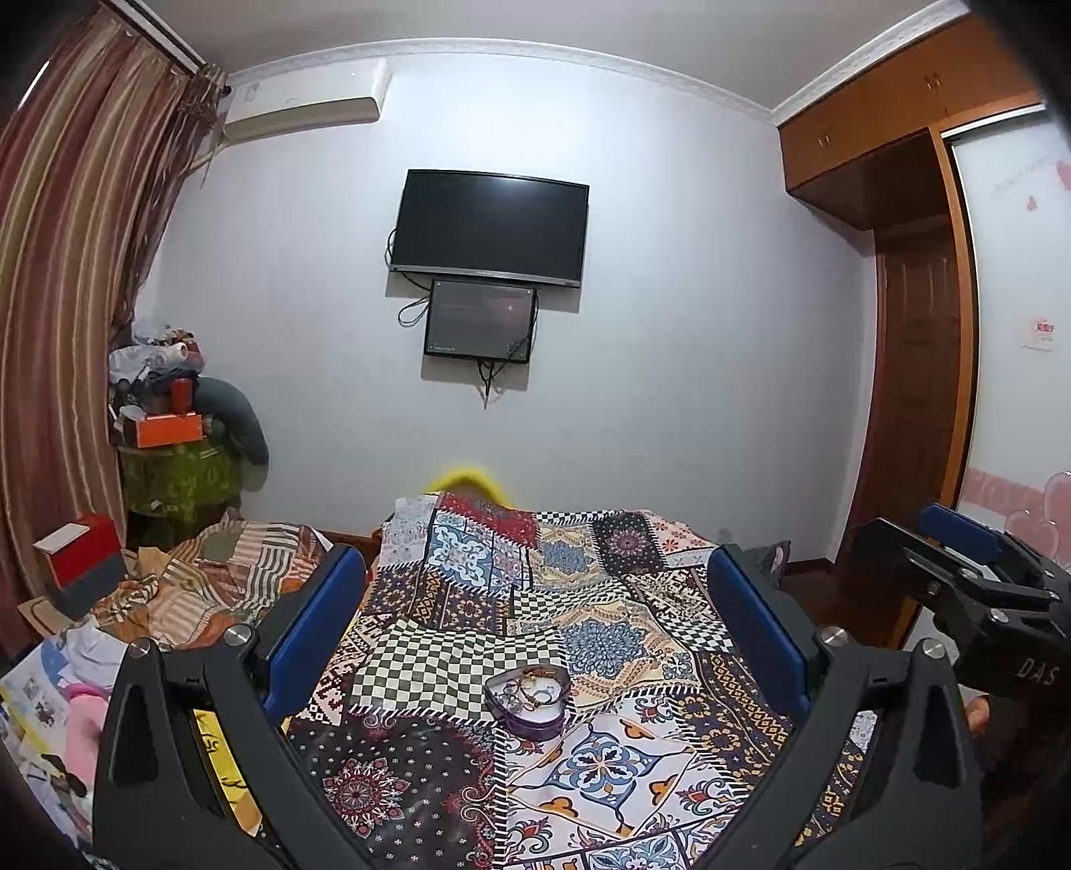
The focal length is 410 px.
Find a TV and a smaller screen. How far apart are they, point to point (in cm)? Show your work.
TV: pixel (488, 227), depth ≈ 140.9 cm
Smaller screen: pixel (481, 320), depth ≈ 146.1 cm
Gap in the image plane ≈ 36.1 cm
Depth gap = 146.1 - 140.9 = 5.2 cm
Total distance = sqrt(gap in the image plane^2 + depth gap^2) = sqrt(36.1^2 + 5.2^2) = 36.5 cm
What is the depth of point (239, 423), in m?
1.302
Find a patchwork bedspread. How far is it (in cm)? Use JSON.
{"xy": [589, 636], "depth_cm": 53.9}
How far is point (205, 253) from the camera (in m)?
1.306
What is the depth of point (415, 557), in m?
0.703
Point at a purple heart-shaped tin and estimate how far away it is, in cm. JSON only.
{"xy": [529, 699], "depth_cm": 38.9}
